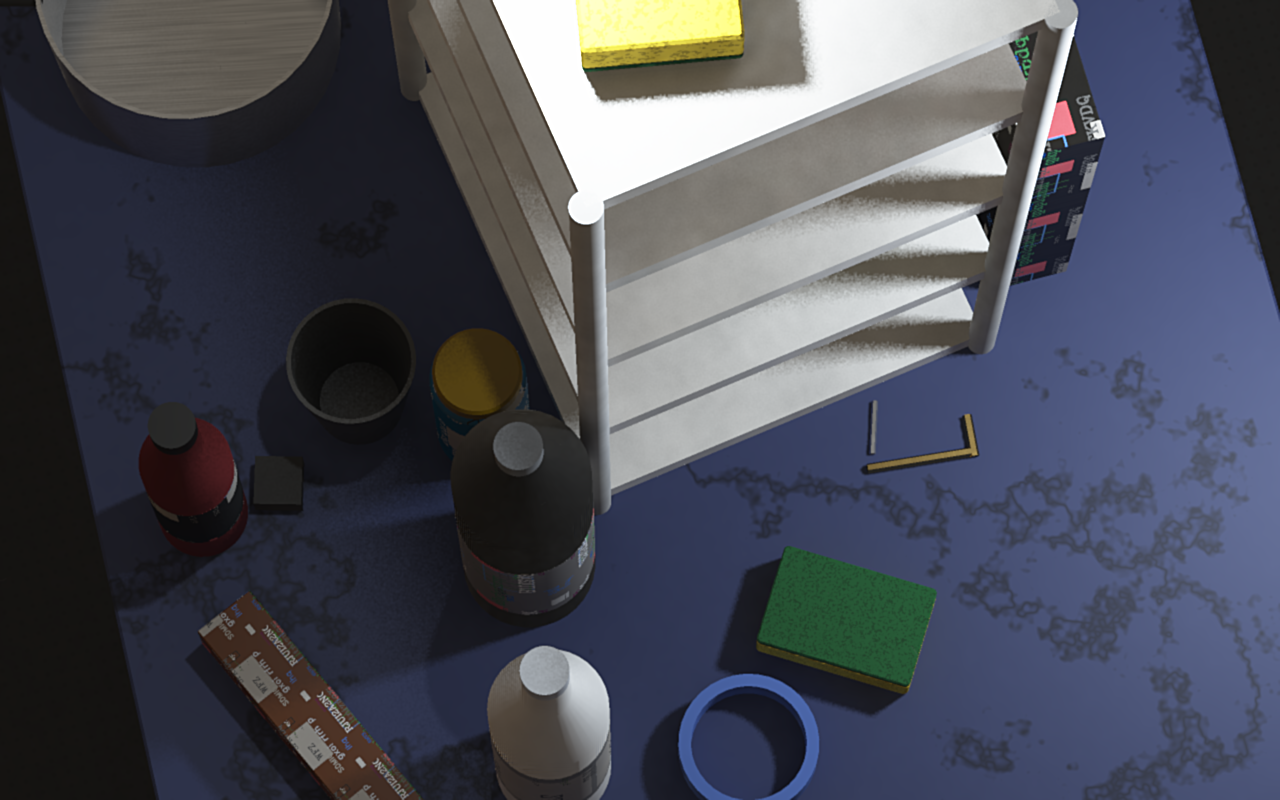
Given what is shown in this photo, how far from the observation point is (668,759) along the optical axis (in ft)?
10.749

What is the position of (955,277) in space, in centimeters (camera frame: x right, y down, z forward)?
(20.1, -7.8, 317.6)

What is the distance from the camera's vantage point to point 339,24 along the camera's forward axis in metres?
3.386

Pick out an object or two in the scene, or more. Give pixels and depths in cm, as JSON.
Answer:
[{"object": "hex key", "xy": [936, 456], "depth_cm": 332.4}, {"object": "bottle", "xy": [525, 517], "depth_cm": 305.5}]

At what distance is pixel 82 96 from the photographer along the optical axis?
332.3cm

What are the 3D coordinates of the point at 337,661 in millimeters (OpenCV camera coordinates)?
(-200, 173, 3294)

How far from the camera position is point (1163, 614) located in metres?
3.302

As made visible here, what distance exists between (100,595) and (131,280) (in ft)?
2.926

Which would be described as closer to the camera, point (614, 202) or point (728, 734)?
point (614, 202)

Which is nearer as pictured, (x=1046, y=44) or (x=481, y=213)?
(x=1046, y=44)

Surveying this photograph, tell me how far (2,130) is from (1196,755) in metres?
1.467

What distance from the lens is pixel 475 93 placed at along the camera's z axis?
9.969 feet

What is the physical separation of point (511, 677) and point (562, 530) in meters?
0.096

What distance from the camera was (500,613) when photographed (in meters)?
3.276

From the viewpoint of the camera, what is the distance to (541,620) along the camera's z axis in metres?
3.283

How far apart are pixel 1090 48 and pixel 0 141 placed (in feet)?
4.120

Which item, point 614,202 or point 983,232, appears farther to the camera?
point 983,232

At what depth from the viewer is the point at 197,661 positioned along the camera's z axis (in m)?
3.294
